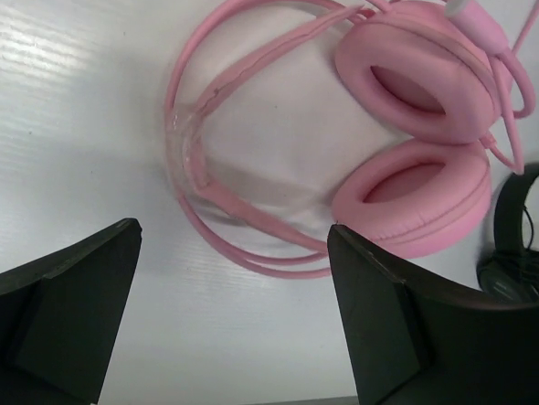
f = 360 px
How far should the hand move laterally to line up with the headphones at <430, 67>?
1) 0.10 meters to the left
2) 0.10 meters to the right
2
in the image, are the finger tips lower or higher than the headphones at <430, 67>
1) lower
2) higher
1
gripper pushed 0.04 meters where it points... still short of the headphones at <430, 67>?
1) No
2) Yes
2
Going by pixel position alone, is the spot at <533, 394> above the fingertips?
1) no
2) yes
1
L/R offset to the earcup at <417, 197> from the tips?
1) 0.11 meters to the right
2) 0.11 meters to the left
1
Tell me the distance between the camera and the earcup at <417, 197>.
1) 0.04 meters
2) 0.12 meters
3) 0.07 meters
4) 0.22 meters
4
